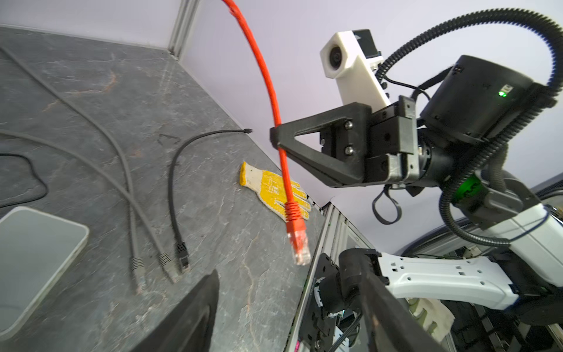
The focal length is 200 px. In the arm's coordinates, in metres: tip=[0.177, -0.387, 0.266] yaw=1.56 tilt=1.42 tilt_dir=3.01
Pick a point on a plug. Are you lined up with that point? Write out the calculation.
Plug: pixel (300, 246)
Going straight down, the gripper lands: below the picture
Error right in the picture ≈ 0.028 m
Error up in the picture ≈ 0.040 m
Picture right, in the arm's axes = (cos(yaw), sin(yaw)) = (cos(1.56), sin(1.56)) = (0.011, 1.000)
Picture up, in the arm's axes = (-sin(yaw), cos(yaw)) = (-1.000, 0.011)
Move = error right × picture right + error up × picture up = 0.028 × (0.011, 1.000) + 0.040 × (-1.000, 0.011) = (-0.040, 0.028) m
Target = tip + move = (0.177, -0.387) + (-0.040, 0.028) = (0.137, -0.359) m
Length of the move = √((-0.040)² + 0.028²) = 0.049 m
Lined up (within 0.02 m)? 0.049 ≥ 0.02, so no
